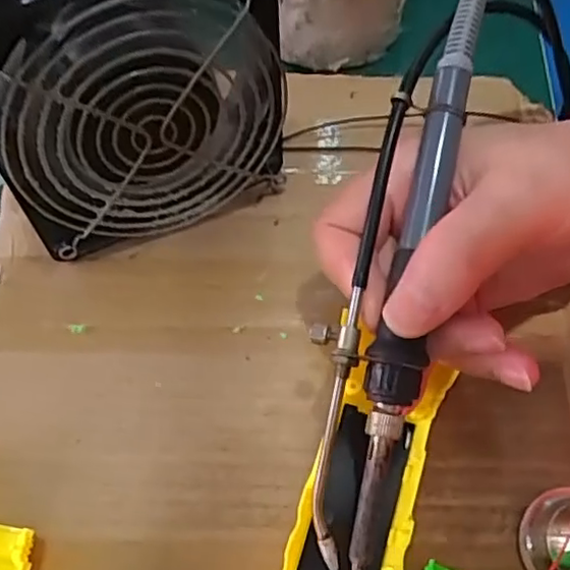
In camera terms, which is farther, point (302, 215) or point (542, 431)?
point (302, 215)

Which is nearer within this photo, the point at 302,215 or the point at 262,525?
the point at 262,525

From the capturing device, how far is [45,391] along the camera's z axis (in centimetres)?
28.3

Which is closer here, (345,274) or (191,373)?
(345,274)

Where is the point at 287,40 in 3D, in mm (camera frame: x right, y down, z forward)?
(1, -134, 385)

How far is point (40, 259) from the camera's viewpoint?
316mm

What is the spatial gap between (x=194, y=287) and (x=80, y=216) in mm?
59

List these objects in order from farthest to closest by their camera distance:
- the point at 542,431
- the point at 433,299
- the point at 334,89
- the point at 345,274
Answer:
the point at 334,89 → the point at 542,431 → the point at 345,274 → the point at 433,299

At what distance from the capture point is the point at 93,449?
0.27m

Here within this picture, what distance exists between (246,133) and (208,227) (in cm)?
5.4

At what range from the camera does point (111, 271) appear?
1.034ft

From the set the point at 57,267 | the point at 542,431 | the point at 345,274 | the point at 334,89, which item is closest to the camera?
the point at 345,274

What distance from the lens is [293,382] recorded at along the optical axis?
0.28 metres

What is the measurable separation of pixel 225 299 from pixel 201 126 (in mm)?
76

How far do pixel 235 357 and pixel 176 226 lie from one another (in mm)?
74

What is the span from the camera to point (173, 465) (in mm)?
262

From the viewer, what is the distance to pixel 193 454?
0.27m

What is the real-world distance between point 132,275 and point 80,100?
0.297 feet

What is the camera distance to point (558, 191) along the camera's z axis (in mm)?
217

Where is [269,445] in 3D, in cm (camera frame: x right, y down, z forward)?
(-0.7, 6.7, 26.6)

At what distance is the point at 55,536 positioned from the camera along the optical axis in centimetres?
24.7

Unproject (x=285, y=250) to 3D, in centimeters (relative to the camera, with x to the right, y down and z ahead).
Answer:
(0.0, -1.6, 31.9)

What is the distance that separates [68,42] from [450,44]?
130mm
